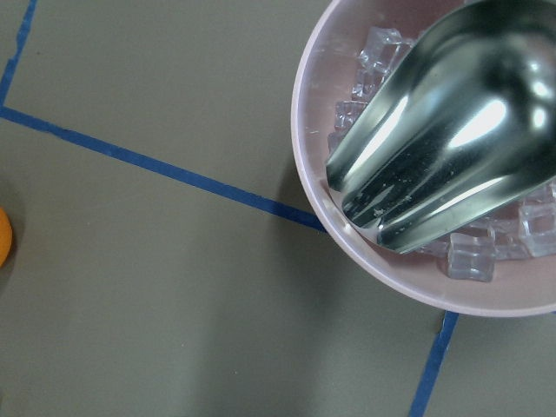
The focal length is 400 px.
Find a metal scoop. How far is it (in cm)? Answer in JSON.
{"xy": [453, 141], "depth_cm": 21.8}
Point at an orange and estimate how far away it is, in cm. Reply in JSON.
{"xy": [4, 223], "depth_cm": 32.1}
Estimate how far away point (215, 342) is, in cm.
31.1
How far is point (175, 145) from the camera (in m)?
0.322
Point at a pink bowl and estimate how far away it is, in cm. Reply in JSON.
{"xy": [522, 288], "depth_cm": 21.9}
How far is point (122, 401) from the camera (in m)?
0.319
